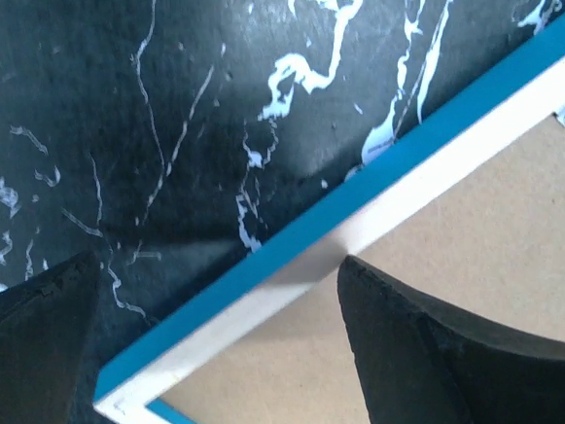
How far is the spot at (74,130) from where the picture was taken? approximately 13.1 cm
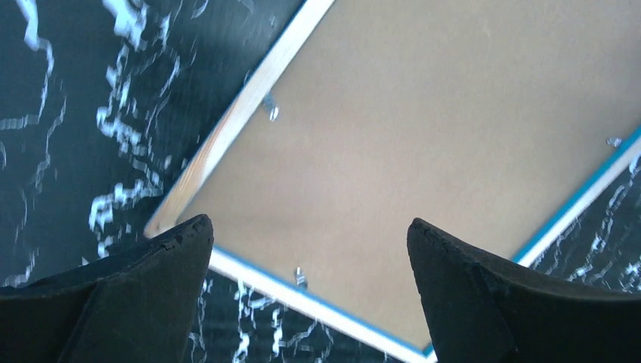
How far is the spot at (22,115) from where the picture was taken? approximately 21.7 cm
